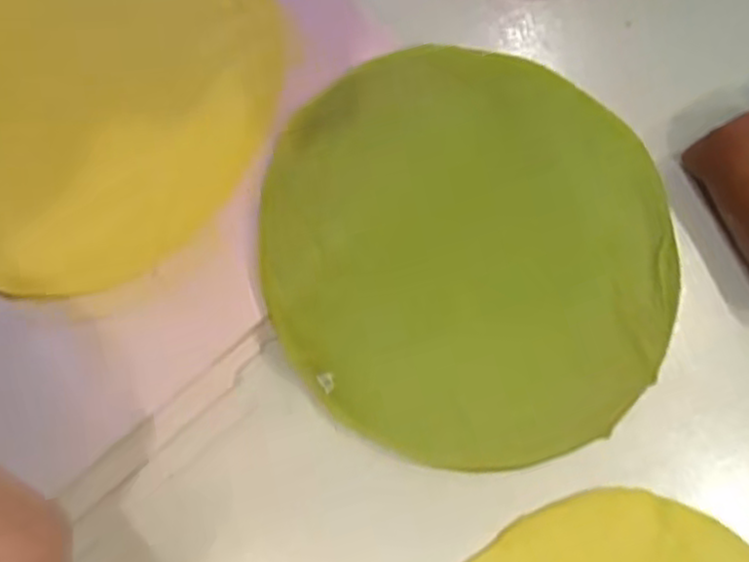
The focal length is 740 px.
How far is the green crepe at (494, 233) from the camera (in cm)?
36.9
